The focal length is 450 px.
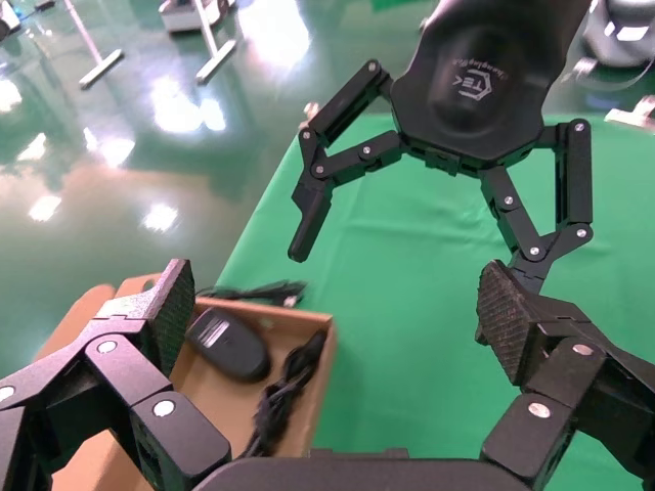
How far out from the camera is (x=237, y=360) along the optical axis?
50.1 cm

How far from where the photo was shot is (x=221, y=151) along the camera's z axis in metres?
2.15

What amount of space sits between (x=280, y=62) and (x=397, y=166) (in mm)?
2217

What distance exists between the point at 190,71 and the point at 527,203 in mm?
2661

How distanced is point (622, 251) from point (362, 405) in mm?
367

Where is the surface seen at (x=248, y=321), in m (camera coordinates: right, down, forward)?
(-0.097, 0.093, 0.537)

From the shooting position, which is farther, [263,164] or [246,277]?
[263,164]

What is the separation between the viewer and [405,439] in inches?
17.38

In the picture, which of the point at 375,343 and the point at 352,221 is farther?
the point at 352,221

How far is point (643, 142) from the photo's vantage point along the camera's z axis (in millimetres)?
671

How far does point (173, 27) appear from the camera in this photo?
11.008 ft

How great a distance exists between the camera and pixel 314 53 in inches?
105.97

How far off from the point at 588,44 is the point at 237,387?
2436mm

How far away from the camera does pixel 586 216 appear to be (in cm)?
24.6

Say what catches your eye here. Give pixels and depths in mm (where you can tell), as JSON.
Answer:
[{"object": "mouse", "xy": [227, 343], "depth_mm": 514}, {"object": "thin black wire", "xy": [257, 294]}]

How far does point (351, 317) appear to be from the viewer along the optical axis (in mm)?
545

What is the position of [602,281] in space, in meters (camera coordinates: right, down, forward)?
(0.319, 0.042, 0.527)

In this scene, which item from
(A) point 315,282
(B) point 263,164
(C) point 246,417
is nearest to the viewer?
(C) point 246,417
